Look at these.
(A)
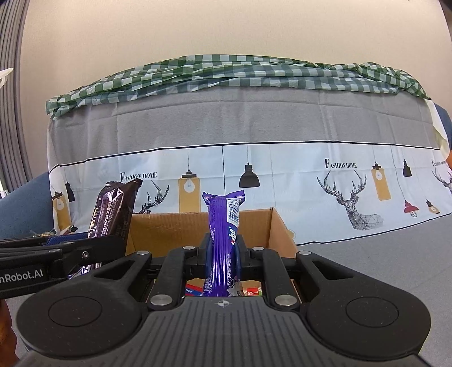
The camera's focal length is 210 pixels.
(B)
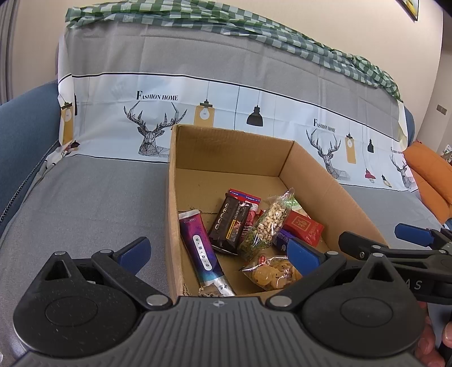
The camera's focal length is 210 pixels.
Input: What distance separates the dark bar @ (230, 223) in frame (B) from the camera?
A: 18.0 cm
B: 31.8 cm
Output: B
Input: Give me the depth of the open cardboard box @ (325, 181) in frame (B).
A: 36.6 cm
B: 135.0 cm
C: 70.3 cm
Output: A
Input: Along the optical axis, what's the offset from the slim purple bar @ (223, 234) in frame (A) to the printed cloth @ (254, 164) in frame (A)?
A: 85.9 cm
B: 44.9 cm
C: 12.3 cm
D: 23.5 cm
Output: B
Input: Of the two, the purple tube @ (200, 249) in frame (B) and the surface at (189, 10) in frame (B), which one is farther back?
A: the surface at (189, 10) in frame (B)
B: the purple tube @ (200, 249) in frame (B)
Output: A
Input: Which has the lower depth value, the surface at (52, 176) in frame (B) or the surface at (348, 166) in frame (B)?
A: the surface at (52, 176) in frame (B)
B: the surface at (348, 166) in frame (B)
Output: A
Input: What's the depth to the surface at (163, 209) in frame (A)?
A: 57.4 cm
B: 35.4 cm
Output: A
